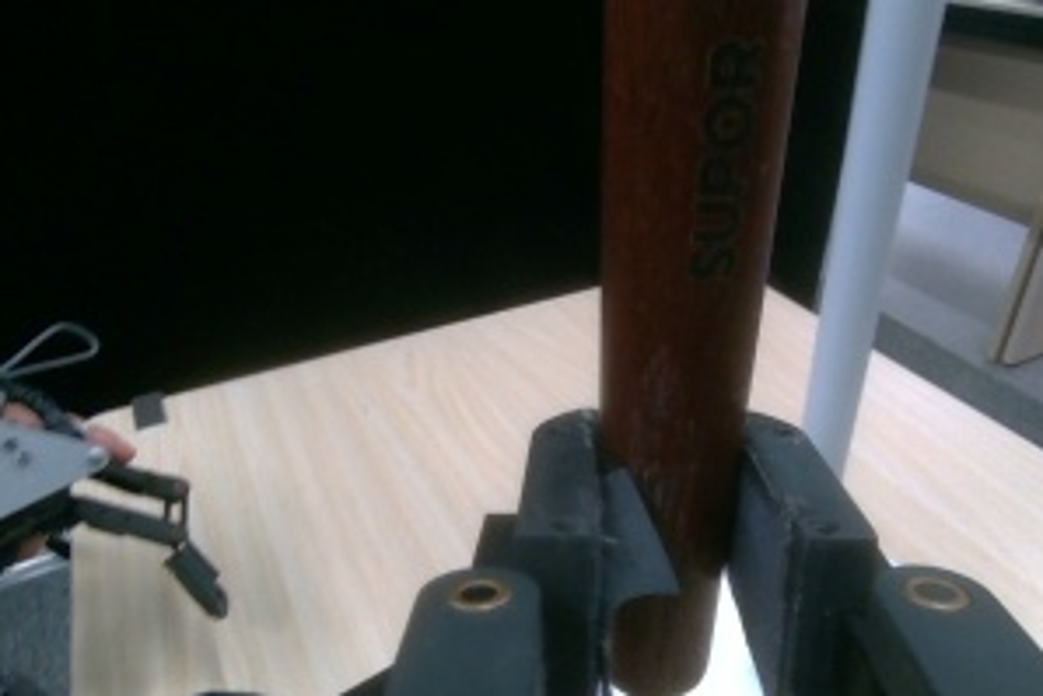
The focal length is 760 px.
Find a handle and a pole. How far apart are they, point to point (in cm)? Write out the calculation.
Handle: pixel (698, 264), depth: about 7.7 cm
Pole: pixel (873, 211), depth: about 24.2 cm
Offset in the image plane: about 9.4 cm
Depth offset = 24.2 - 7.7 = 16.5 cm
Straight-line distance = sqrt(offset in the image plane^2 + depth offset^2) = sqrt(9.4^2 + 16.5^2) = 19.0 cm
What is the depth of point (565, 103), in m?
0.881
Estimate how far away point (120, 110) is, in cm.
66.0
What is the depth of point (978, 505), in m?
0.491
